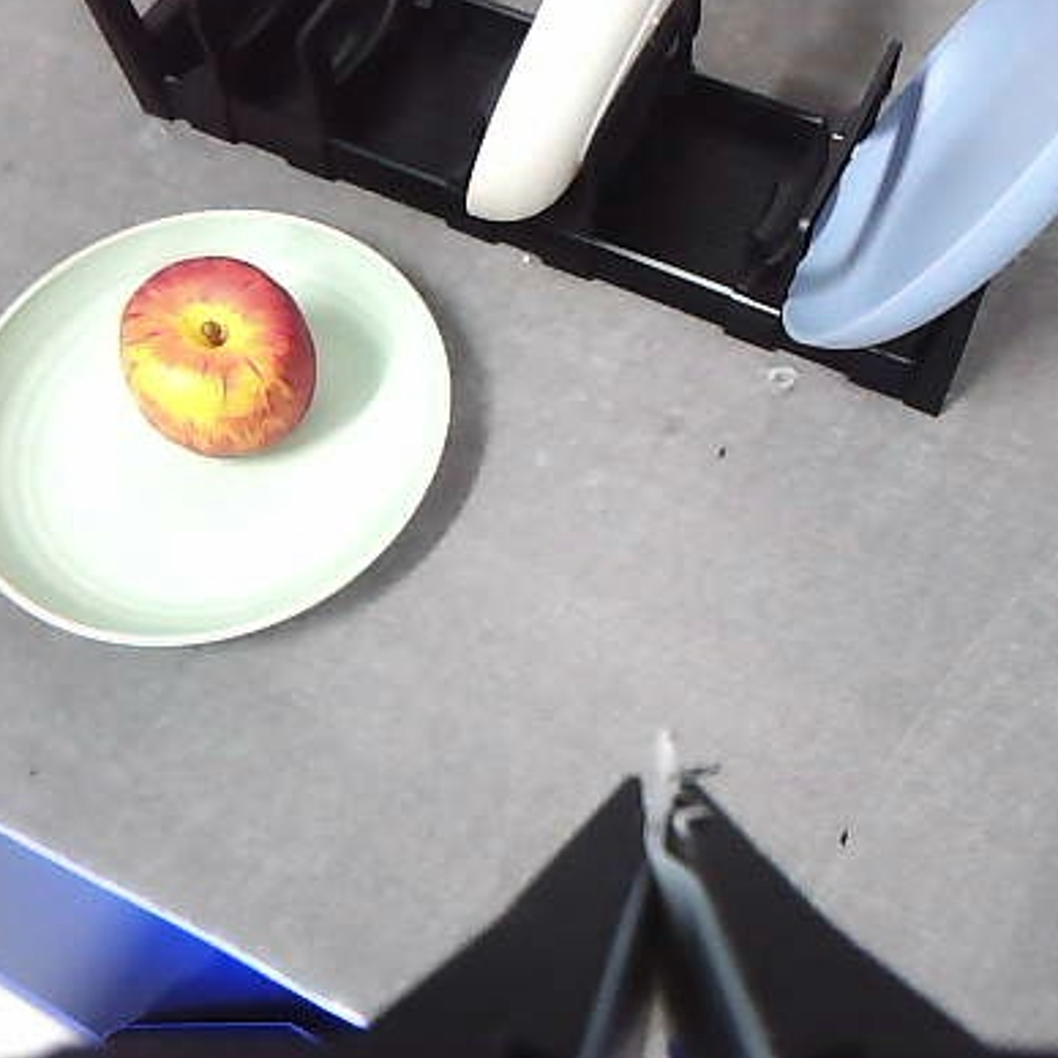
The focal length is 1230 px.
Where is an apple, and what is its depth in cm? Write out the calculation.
Location: (214, 336)
Edge pixels: (218, 257), (218, 454)
Span in pixels = 454 - 257 = 197 px
Physical span: about 7.3 cm
Depth = focal length * physical span / span in pixels = 1230 * 7.3 / 197 = 45.6 cm
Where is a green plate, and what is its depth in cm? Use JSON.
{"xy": [124, 535], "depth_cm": 48.7}
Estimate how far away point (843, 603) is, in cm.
48.3
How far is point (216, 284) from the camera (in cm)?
45.6
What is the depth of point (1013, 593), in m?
0.484
